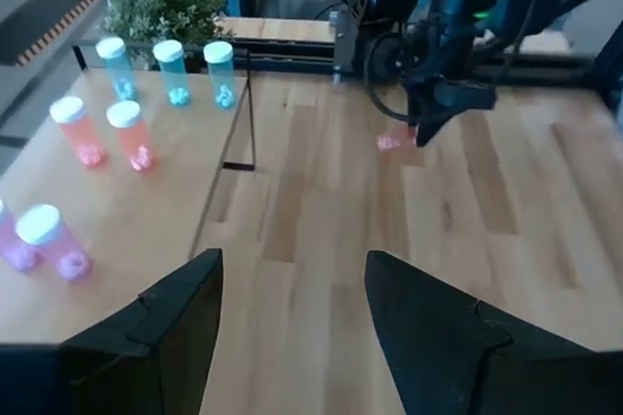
Q1. Could you work out how far sideways the hand needs to shift to line up with the pink medicine bottle near <66, 109>? [m] Round it.
A1. 0.17 meters to the left.

Q2. Which direction, left or right, aligns the end effector with the white cap near <40, 222>?
A2. Left.

Q3. If I want the jaws centered on the pink medicine bottle near <66, 109> vertically in the wrist view, how far up or down do I go? [m] Round it.
A3. 0.02 meters up.

Q4. Given the gripper's current pointing direction, how far ahead of the fingertips is the pink medicine bottle near <66, 109>? [m] Round it.
A4. 0.23 meters.

Q5. Say the depth of the white cap near <40, 222>. [m] Round it.
A5. 0.24 meters.

